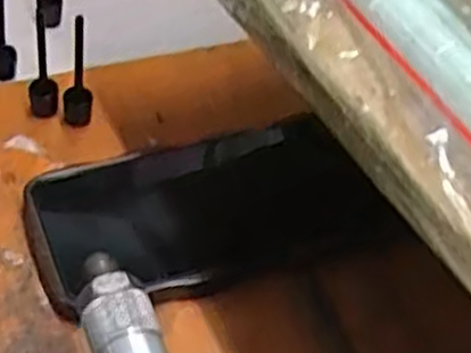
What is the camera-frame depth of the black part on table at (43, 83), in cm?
44.0
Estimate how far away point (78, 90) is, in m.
0.418
